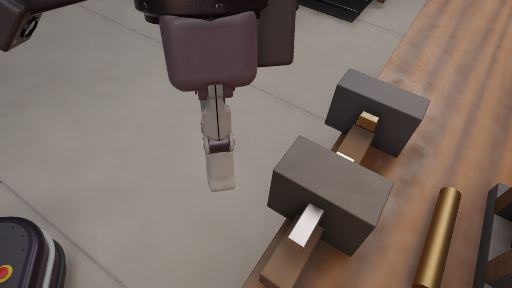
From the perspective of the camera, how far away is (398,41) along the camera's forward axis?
2.263m

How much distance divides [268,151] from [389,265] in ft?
3.822

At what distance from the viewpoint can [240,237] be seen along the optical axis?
1.224 meters

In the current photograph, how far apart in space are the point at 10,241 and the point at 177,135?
2.632 feet

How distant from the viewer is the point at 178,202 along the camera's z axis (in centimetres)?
130.9

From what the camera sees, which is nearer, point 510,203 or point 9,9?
point 9,9

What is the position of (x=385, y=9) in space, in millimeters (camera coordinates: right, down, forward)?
(1102, -1144, 2587)

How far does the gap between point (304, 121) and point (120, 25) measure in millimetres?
1534

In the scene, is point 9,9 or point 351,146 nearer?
point 9,9

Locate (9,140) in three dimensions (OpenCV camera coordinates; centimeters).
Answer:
(-119.3, -1.7, 147.2)

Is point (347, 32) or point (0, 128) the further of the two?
point (347, 32)

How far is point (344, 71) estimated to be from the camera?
1984 millimetres

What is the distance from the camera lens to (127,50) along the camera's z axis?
200.0 centimetres

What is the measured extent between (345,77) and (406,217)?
21.4 cm

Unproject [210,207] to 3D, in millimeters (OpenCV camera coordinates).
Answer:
(-195, 272, 1302)

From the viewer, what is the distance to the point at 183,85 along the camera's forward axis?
0.137 m

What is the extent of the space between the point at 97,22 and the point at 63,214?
155.1 centimetres

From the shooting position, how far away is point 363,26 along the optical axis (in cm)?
237.9

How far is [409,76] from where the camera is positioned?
607 mm

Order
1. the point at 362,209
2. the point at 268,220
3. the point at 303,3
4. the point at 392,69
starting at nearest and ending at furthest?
the point at 362,209 < the point at 392,69 < the point at 268,220 < the point at 303,3

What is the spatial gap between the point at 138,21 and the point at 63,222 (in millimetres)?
1590

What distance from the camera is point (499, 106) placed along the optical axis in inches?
22.15

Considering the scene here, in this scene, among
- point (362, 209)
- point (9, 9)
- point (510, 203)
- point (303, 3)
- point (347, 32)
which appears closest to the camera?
point (9, 9)
